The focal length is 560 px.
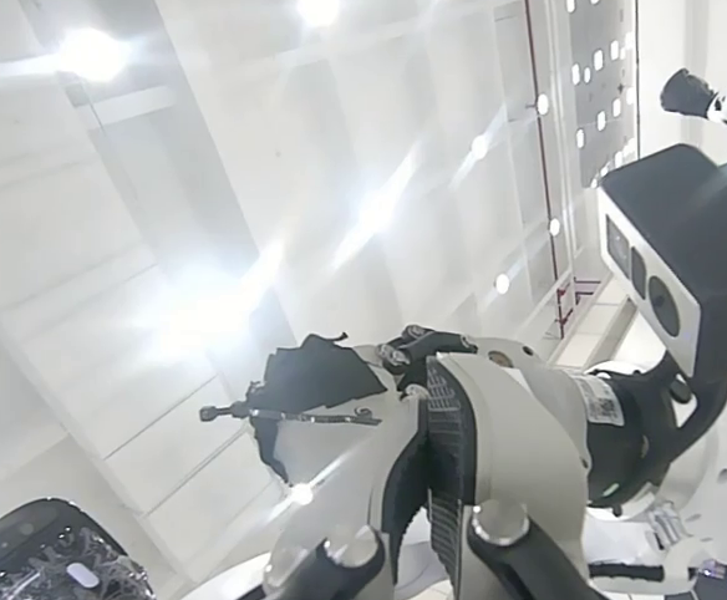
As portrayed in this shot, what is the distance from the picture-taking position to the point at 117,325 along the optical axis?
4.995 metres

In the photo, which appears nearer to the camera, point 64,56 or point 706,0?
point 64,56

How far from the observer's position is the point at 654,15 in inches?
281.98

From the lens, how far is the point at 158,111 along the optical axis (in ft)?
16.794

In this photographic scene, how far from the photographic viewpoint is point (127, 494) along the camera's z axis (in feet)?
17.307

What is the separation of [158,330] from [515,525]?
5450mm

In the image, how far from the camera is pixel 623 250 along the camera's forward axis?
16.7 cm

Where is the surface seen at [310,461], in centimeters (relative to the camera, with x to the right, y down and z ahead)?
(-1.7, 5.6, 18.4)

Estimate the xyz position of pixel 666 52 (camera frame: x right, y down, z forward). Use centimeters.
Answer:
(389.7, -306.1, 720.7)

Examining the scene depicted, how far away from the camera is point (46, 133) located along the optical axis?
462.8 cm

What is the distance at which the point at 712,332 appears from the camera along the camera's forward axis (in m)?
0.132

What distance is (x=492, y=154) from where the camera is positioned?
745.8cm

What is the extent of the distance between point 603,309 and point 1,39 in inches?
298.43

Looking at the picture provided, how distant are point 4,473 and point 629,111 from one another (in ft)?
27.171

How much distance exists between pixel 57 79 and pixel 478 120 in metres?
4.522

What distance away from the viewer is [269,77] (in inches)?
216.36

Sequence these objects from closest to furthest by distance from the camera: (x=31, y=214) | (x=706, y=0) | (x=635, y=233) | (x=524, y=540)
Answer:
(x=524, y=540)
(x=635, y=233)
(x=31, y=214)
(x=706, y=0)

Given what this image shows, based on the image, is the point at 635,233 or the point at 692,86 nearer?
the point at 635,233

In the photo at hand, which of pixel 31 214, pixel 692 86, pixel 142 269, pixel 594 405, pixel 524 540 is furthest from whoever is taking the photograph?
pixel 142 269

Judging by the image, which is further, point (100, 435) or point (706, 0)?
point (706, 0)

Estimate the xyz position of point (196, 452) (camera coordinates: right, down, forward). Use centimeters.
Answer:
(-164.0, 157.6, 557.9)

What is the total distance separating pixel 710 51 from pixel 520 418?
28.063 feet

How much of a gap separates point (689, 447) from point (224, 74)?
18.129ft
